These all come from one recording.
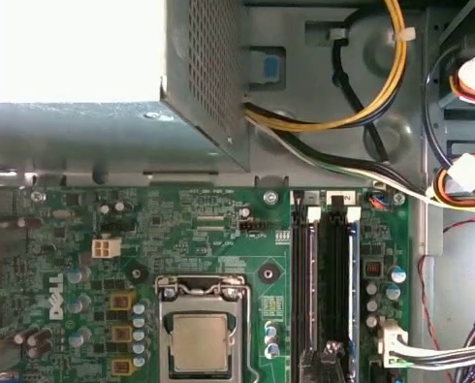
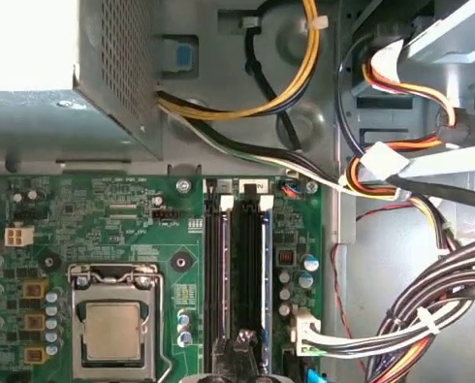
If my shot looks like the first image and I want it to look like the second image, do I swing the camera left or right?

right

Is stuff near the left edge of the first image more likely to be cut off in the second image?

yes

